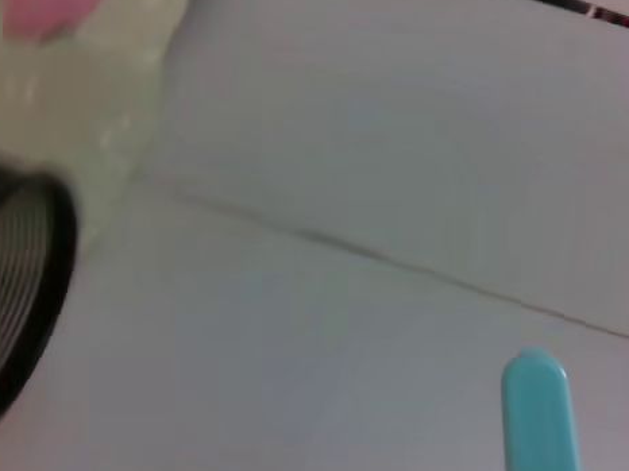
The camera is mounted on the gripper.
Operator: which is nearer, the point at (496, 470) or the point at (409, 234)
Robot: The point at (496, 470)
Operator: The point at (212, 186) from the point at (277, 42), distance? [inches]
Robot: ~7.0 in
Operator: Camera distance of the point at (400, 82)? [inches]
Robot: ~25.2 in
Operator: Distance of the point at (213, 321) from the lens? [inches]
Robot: ~17.8 in
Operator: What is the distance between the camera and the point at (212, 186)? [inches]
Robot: ~20.7 in
